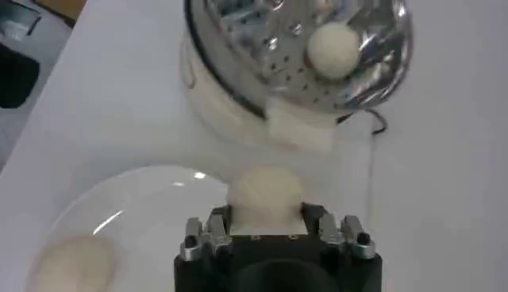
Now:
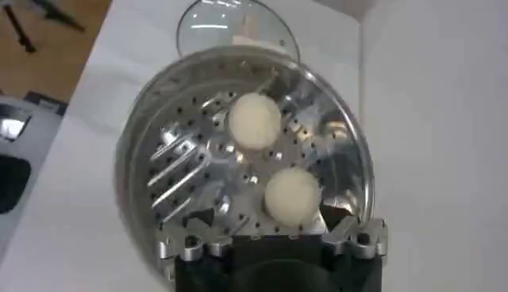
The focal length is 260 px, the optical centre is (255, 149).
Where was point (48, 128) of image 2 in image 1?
[58, 33]
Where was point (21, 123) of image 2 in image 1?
[31, 22]
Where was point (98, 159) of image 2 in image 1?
[136, 19]
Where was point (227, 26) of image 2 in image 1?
out of view
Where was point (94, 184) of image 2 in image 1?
[131, 40]
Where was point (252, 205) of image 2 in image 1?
[295, 53]
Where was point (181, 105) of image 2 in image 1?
out of view
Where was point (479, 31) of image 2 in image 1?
out of view
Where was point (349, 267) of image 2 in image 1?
on the gripper
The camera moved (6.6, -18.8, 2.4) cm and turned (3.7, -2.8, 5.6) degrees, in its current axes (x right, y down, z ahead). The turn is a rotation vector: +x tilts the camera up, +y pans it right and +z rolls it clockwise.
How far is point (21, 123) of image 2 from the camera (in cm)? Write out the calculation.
Match in image 1: (31, 22)
Lens distortion: small
Corrected for the turn = (31, 22) rotated by (-3.7, 2.8, -5.6) degrees = (48, 67)
Shift in y = 67 − 123 = -56 px
Pixels from centre = 67 − 149 = -82 px
Depth = (focal length × move down − pixels from centre × move ahead) / shift = (260 × (-18.8) − (-82) × 2.4) / (-56) = (-4888 − (-196.8)) / (-56) = -4691.2 / (-56) = 83.8 cm
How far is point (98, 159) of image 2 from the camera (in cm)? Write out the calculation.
Match in image 1: (136, 19)
Lens distortion: small
Corrected for the turn = (136, 19) rotated by (-3.7, 2.8, -5.6) degrees = (143, 53)
Shift in y = 53 − 159 = -106 px
Pixels from centre = 53 − 149 = -96 px
Depth = (focal length × move down − pixels from centre × move ahead) / shift = (260 × (-18.8) − (-96) × 2.4) / (-106) = (-4888 − (-230.4)) / (-106) = -4657.6 / (-106) = 43.9 cm
